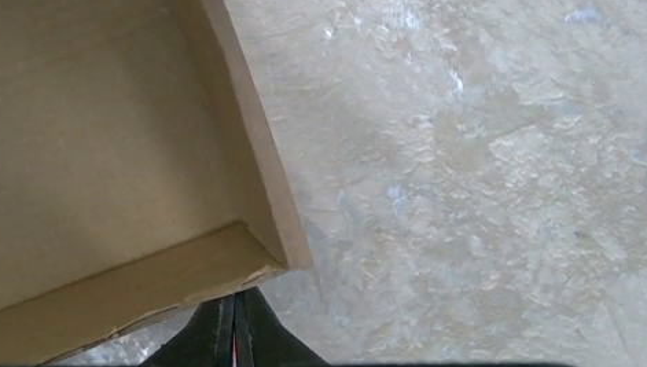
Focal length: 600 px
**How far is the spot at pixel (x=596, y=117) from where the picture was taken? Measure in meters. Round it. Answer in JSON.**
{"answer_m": 0.19}

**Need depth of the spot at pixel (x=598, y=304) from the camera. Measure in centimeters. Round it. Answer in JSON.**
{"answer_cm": 20}

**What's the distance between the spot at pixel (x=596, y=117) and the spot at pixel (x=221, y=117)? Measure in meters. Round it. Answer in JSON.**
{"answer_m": 0.11}

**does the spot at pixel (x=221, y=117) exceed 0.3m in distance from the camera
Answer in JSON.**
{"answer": false}

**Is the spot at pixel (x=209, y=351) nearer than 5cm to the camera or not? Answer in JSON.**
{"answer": false}

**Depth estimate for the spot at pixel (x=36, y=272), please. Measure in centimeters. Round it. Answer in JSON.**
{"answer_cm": 17}

